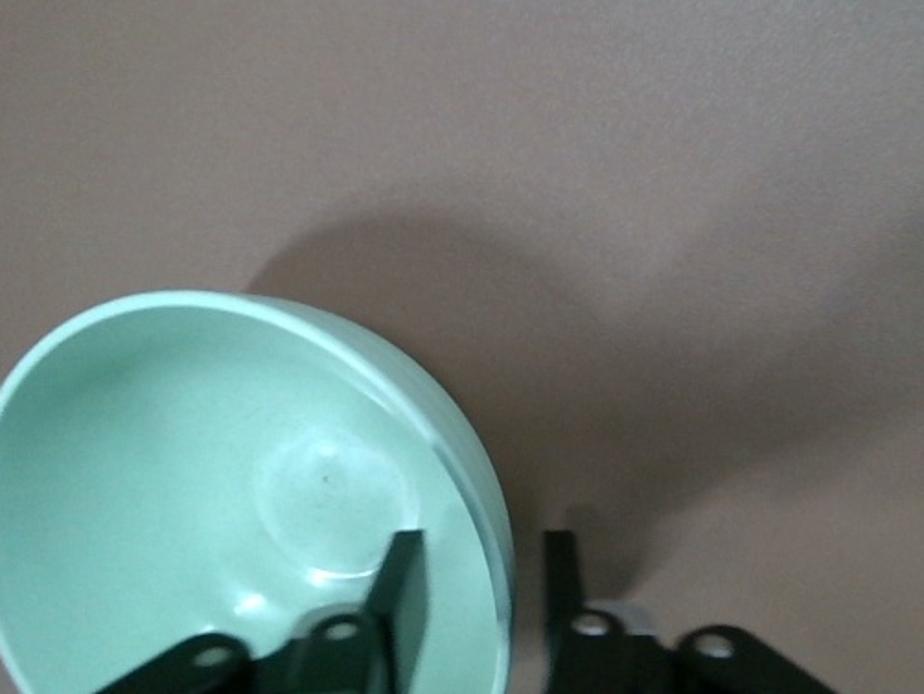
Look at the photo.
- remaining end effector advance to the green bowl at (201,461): 1.2 in.
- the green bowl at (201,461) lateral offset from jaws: Left 3.1 in.
